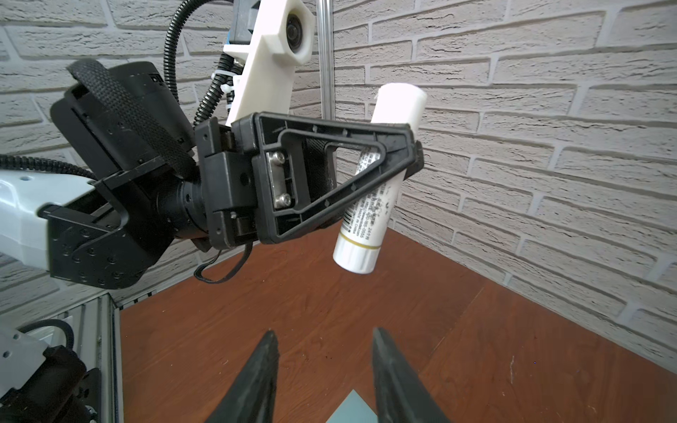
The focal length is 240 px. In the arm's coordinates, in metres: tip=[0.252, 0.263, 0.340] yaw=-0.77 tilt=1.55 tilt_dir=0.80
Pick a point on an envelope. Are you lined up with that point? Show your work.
Envelope: at (353, 408)
Spot straight below the gripper: below the image
Error right in the image ≈ 0.020 m
Error up in the image ≈ 0.126 m
Image right, in the arm's axes = (cos(yaw), sin(yaw)) = (cos(-0.77), sin(-0.77)) = (0.718, -0.696)
Image up, in the arm's axes = (-sin(yaw), cos(yaw)) = (0.696, 0.718)
Move = error right × image right + error up × image up = 0.020 × (0.718, -0.696) + 0.126 × (0.696, 0.718) = (0.102, 0.077) m
Goal = tip + move = (0.252, 0.263) + (0.102, 0.077) = (0.354, 0.340) m
Distance to move = √(0.102² + 0.077²) = 0.128 m
Lined up (within 0.02 m)? 0.128 ≥ 0.02, so no
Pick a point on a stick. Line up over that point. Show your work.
Stick: at (399, 106)
Spot straight below the gripper: below the image
Error right in the image ≈ 0.044 m
Error up in the image ≈ 0.059 m
Image right, in the arm's axes = (cos(yaw), sin(yaw)) = (cos(-0.77), sin(-0.77)) = (0.718, -0.696)
Image up, in the arm's axes = (-sin(yaw), cos(yaw)) = (0.696, 0.718)
Move = error right × image right + error up × image up = 0.044 × (0.718, -0.696) + 0.059 × (0.696, 0.718) = (0.073, 0.012) m
Goal = tip + move = (0.252, 0.263) + (0.073, 0.012) = (0.325, 0.275) m
Distance to move = √(0.073² + 0.012²) = 0.074 m
Lined up before moving (within 0.02 m)? 0.074 ≥ 0.02, so no
